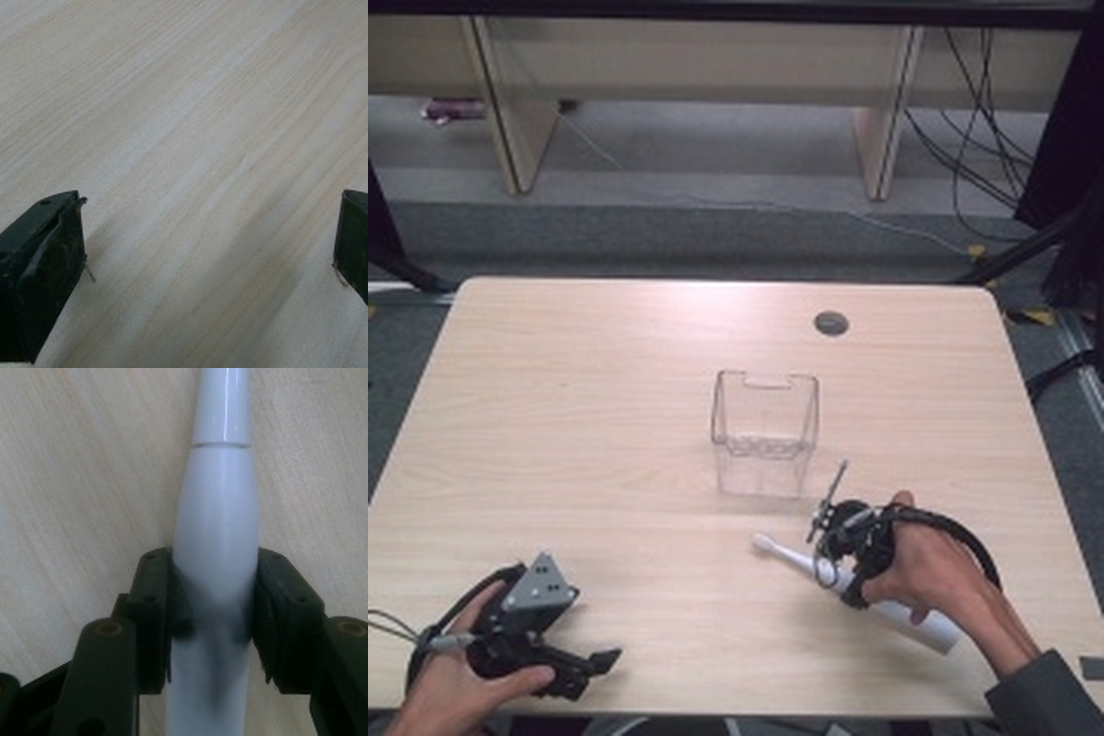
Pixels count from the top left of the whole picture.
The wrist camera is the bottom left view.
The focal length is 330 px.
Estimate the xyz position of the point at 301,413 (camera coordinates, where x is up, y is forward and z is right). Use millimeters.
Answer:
(42, 100, 35)

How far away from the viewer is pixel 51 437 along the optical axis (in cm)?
10.2

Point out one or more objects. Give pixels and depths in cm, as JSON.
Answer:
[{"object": "table", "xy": [8, 483], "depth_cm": 10.5}, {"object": "toothbrush", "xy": [217, 512], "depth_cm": 8.0}]

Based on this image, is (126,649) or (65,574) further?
(65,574)

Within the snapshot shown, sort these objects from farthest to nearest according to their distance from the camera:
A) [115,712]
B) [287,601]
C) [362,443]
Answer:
[362,443]
[287,601]
[115,712]

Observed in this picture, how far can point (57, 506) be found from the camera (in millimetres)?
107

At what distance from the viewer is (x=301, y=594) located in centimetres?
7.5

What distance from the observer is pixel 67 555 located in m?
0.11

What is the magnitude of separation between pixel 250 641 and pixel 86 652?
0.05m

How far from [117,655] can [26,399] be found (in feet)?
0.27

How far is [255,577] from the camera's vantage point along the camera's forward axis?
8.8cm

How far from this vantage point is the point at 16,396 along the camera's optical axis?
99mm

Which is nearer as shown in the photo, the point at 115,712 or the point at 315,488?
the point at 115,712

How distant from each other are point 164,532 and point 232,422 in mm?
43

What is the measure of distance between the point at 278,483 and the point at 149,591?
0.06m

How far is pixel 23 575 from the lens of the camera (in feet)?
0.37

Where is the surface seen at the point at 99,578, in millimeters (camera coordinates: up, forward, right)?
(-9, 113, -29)

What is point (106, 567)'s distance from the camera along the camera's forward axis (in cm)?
11.2
